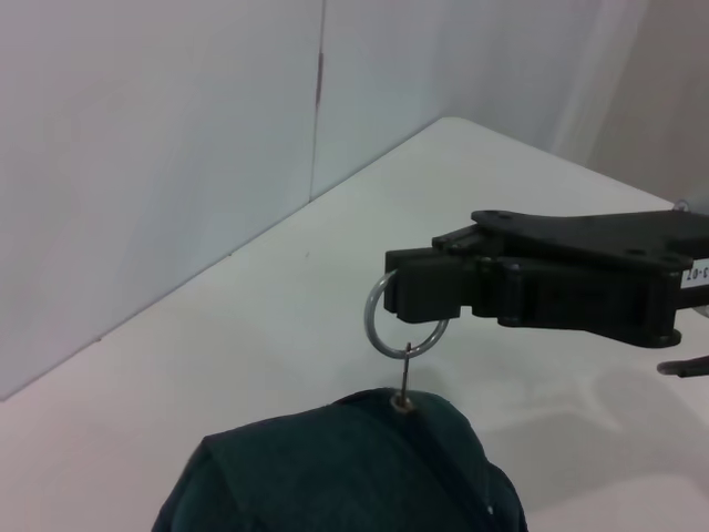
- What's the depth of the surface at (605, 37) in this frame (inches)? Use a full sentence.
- In this image, the depth of the surface at (605, 37) is roughly 44.1 inches.
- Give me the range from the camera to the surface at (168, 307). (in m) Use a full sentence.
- The surface at (168, 307) lies at roughly 0.509 meters from the camera.
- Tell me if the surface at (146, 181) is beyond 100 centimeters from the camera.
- No.
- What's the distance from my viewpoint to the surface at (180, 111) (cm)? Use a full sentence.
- From the lens, the surface at (180, 111) is about 43.5 centimeters away.
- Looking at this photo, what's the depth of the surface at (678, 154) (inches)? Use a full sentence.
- The camera is separated from the surface at (678, 154) by 51.1 inches.
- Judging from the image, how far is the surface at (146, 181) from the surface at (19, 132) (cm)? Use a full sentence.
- The surface at (146, 181) and the surface at (19, 132) sit about 10.0 centimeters from each other.
